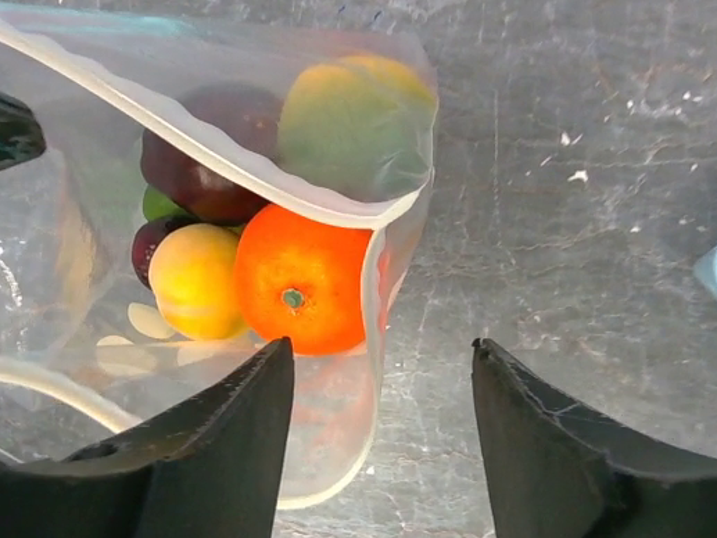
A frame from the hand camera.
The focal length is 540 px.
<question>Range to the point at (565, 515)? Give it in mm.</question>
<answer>71</answer>
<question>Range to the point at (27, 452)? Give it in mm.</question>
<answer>452</answer>
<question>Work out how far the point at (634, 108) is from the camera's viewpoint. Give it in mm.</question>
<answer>320</answer>
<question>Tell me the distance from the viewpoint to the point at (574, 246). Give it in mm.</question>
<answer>326</answer>
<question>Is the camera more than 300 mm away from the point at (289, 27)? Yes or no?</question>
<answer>Yes</answer>
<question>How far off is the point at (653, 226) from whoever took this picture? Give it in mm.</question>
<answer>312</answer>
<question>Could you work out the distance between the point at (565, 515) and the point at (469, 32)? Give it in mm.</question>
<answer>346</answer>
